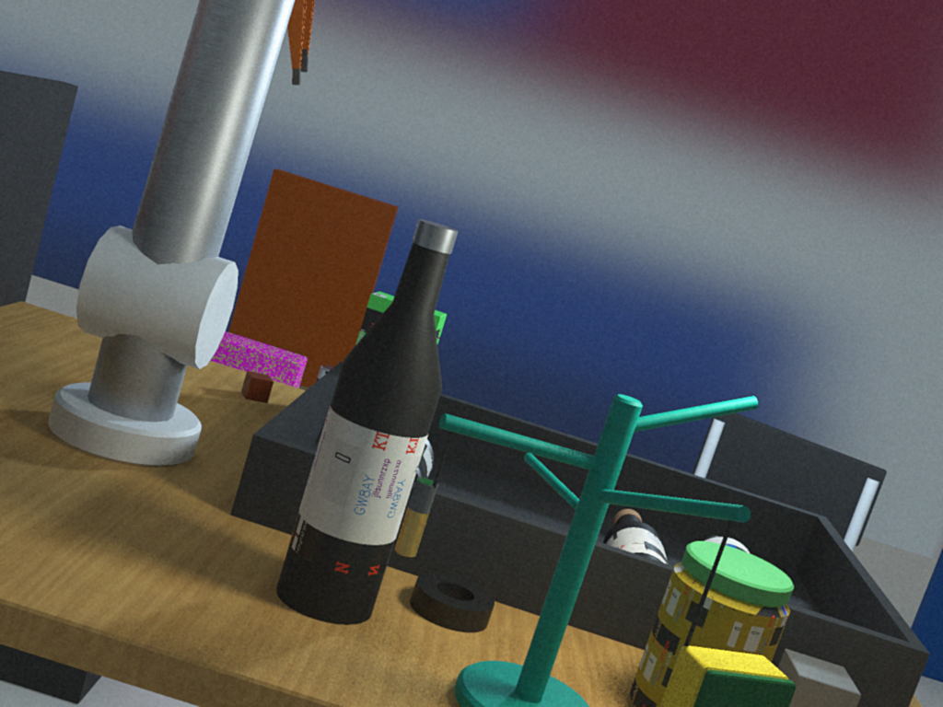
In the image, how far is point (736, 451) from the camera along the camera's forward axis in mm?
2858

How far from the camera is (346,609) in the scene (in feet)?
2.855

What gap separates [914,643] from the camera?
39.44 inches

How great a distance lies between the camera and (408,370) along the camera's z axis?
841 millimetres

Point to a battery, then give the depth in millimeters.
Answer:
(415, 517), 752 millimeters

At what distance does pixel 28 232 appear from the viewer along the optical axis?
1476 millimetres

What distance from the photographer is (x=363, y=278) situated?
445.9 centimetres

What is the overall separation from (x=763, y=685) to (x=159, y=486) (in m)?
0.581

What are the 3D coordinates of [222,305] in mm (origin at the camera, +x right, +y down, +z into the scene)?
(-233, -45, 1100)

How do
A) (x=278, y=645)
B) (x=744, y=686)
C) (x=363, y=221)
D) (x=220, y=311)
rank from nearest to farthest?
(x=744, y=686) < (x=278, y=645) < (x=220, y=311) < (x=363, y=221)

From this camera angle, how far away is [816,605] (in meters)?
1.273

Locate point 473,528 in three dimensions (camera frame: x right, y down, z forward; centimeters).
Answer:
(0.2, 14.9, 100.2)

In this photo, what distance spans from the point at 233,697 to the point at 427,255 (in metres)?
0.327

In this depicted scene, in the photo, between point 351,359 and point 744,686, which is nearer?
point 744,686

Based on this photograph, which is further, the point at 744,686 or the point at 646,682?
the point at 646,682

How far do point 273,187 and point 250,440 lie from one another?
129.86 inches

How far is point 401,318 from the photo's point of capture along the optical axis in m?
0.848

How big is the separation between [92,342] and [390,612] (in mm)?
682
